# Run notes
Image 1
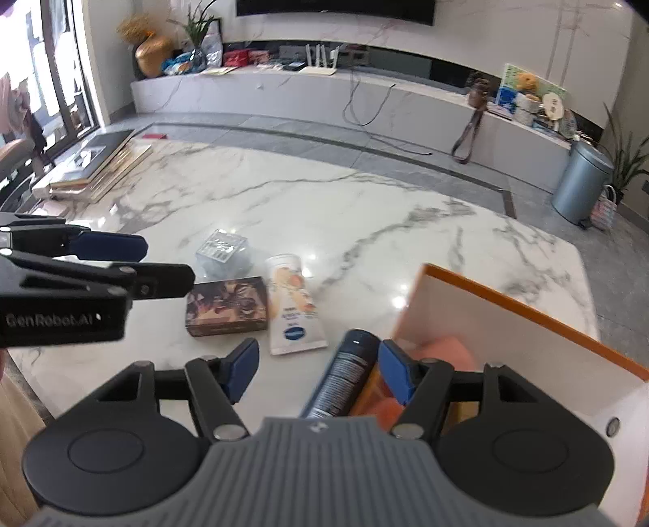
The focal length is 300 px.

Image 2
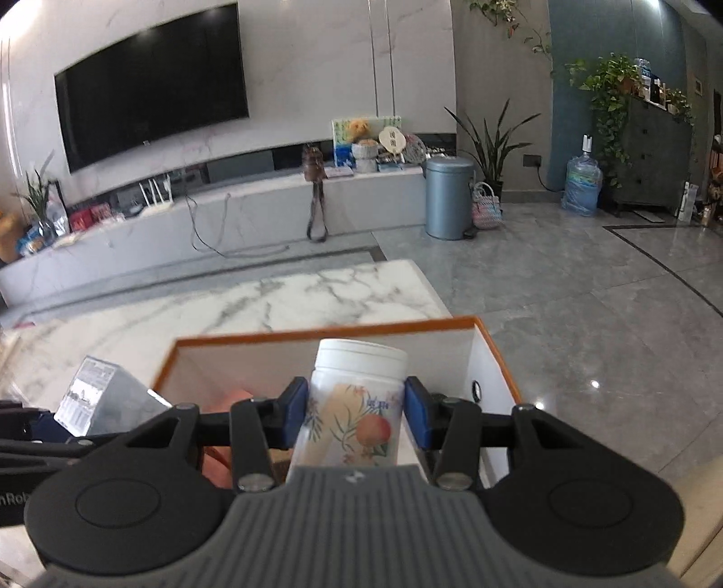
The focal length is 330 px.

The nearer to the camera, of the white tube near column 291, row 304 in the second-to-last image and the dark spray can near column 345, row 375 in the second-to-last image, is the dark spray can.
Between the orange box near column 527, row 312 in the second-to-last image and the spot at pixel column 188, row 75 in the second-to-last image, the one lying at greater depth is the spot at pixel column 188, row 75 in the second-to-last image.
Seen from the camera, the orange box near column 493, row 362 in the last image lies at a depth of 26.2 cm.
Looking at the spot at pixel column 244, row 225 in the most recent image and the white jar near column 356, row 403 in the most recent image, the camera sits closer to the white jar near column 356, row 403 in the most recent image.
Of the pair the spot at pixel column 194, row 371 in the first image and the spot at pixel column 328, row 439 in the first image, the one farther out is the spot at pixel column 194, row 371 in the first image.
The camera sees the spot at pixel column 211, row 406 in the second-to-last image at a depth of 6.5 cm.
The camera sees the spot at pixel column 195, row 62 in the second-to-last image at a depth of 163.7 cm.
